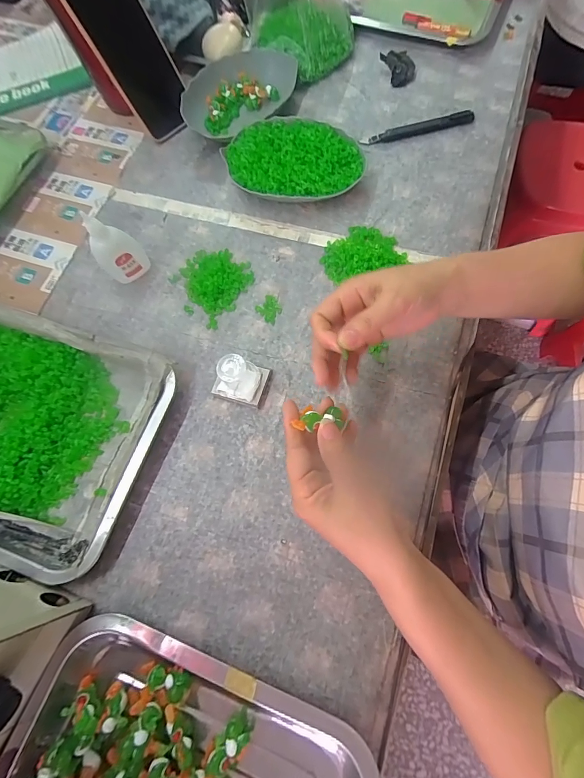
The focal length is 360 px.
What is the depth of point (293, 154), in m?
0.427
